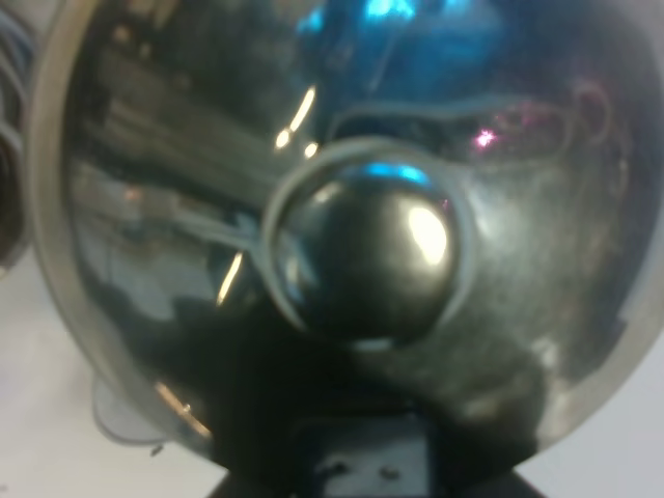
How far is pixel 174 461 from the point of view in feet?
1.188

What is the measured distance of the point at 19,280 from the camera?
0.758 ft

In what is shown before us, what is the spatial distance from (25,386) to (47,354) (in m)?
0.017

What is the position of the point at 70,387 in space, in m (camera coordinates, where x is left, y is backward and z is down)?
(0.114, -0.277, 0.059)

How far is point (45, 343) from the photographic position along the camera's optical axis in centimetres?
25.4

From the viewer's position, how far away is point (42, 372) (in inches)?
10.29

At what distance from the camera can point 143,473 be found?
349 mm

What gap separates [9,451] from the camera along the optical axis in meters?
0.274

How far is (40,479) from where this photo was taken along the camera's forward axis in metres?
0.297

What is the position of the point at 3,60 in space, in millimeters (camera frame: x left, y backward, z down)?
(97, -187, -56)

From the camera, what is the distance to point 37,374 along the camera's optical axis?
0.260 metres

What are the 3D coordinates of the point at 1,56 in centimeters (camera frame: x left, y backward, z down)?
(9.7, -18.6, -5.7)

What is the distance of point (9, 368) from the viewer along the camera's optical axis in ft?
0.819
